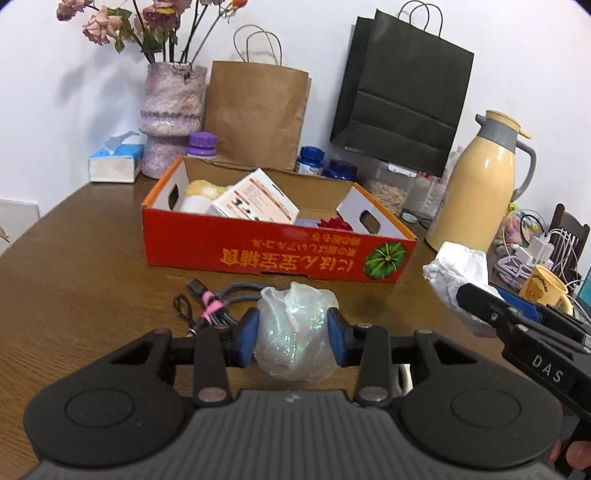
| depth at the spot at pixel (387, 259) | 13.4 inches |
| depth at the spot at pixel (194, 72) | 16.8 inches |
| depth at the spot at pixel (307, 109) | 23.2 inches |
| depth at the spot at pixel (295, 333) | 5.2 inches |
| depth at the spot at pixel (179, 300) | 9.9 inches |
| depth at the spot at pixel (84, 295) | 8.5 inches |
